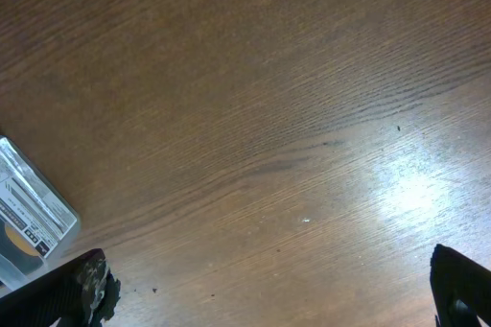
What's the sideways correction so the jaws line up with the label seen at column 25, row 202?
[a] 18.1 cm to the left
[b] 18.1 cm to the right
[a] 18.1 cm to the left
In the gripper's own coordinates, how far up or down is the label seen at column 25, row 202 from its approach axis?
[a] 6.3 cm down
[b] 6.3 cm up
[a] 6.3 cm down
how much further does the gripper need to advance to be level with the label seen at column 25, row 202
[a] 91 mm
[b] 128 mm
[b] 128 mm
